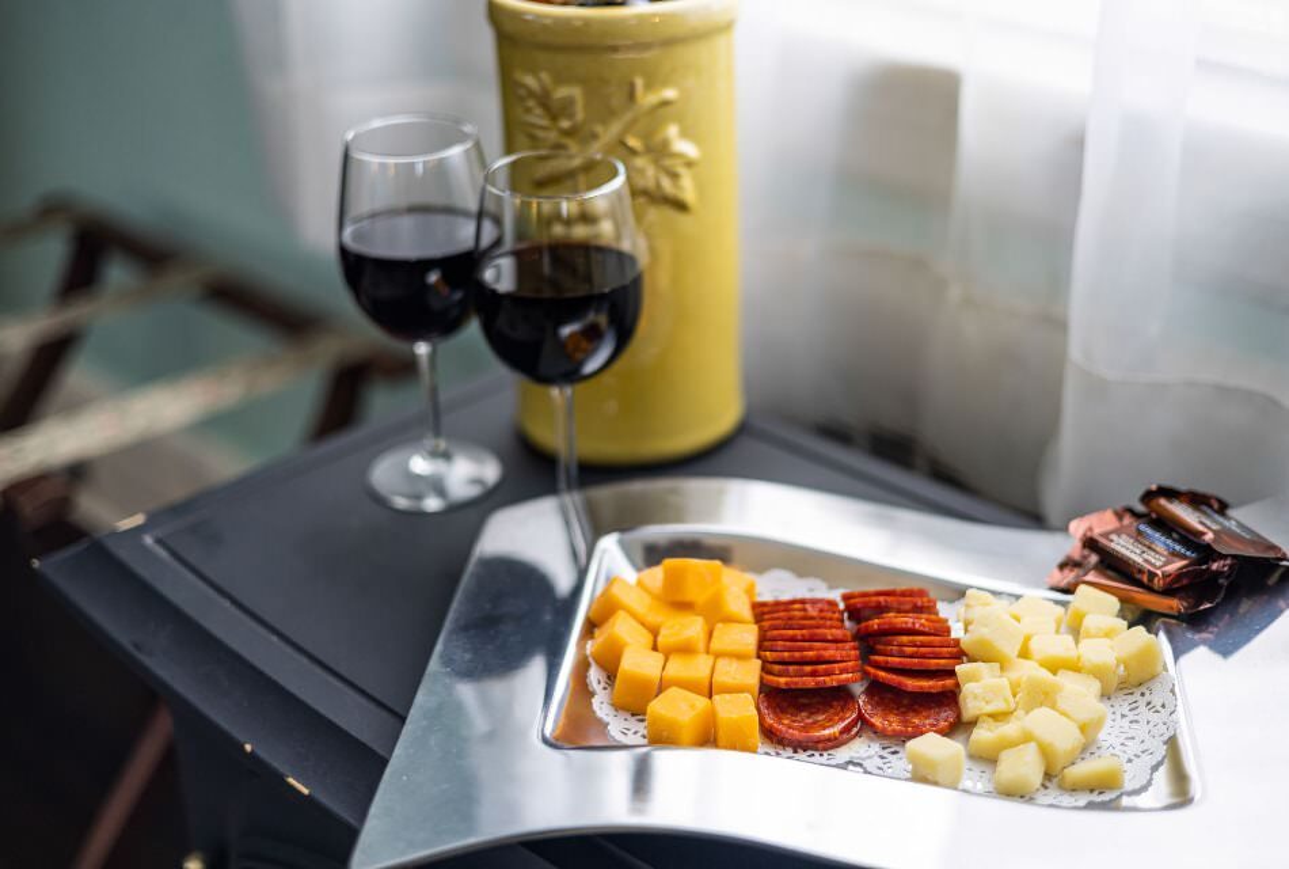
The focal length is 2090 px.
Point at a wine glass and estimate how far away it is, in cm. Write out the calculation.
Location: (561, 281)
Edges: (552, 151), (581, 562)
Apparent span = √((581 − 552)² + (562 − 151)²) = 412 px
Actual span ≈ 19.6 cm
Depth = focal length × actual span ÷ apparent span = 2090 × 19.6 ÷ 412 = 99.4 cm
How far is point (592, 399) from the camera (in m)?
1.116
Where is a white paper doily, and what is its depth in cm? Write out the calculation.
Location: (883, 754)
Edges: (586, 680), (1164, 746)
Apparent span = √((1164 − 586)² + (746 − 680)²) = 582 px
Actual span ≈ 24.5 cm
Depth = focal length × actual span ÷ apparent span = 2090 × 24.5 ÷ 582 = 88.0 cm
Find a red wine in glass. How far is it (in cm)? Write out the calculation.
Location: (418, 281)
Edges: (405, 116), (434, 512)
Apparent span = √((434 − 405)² + (512 − 116)²) = 397 px
Actual span ≈ 20.2 cm
Depth = focal length × actual span ÷ apparent span = 2090 × 20.2 ÷ 397 = 106.3 cm
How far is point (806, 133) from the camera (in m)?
1.181
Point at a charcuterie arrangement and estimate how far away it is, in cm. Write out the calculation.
Location: (885, 680)
Edges: (588, 644), (1174, 713)
Apparent span = √((1174 − 588)² + (713 − 644)²) = 590 px
Actual span ≈ 25.5 cm
Depth = focal length × actual span ÷ apparent span = 2090 × 25.5 ÷ 590 = 90.3 cm
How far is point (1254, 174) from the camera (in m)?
0.979
